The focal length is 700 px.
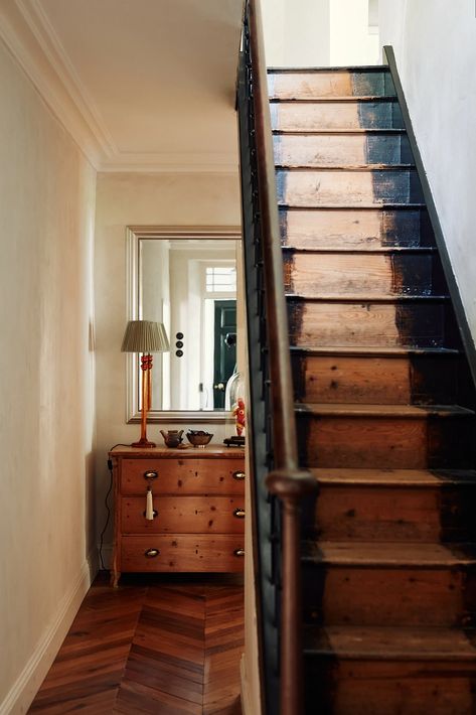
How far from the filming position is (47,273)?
11.3 feet

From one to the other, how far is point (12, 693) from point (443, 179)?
8.66 ft

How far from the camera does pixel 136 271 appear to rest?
493cm

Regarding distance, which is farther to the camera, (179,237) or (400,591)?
(179,237)

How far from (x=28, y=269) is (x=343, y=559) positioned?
6.30ft

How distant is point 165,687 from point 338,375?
5.48 feet

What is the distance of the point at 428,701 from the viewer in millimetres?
1790

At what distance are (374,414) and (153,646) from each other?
198 centimetres

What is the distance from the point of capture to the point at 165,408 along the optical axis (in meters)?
4.89

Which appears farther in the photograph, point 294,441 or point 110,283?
point 110,283

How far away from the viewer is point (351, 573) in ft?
6.45

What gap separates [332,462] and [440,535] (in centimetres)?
40

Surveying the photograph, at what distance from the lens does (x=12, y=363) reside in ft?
9.25

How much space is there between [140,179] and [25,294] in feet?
7.01

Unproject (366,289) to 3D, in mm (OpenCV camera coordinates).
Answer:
(521, -275, 2814)

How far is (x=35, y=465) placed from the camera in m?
3.19

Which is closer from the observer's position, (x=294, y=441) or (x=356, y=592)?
(x=294, y=441)

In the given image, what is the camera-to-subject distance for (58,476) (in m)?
3.69

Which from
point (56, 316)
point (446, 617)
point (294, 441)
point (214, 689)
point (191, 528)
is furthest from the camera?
point (191, 528)

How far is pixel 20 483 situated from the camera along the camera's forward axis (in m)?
2.93

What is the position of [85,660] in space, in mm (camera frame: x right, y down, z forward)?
(-737, 1458, 3355)

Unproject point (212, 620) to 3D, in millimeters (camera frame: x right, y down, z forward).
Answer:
(-141, 1475, 3900)

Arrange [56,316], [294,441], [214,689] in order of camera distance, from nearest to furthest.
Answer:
[294,441] < [214,689] < [56,316]
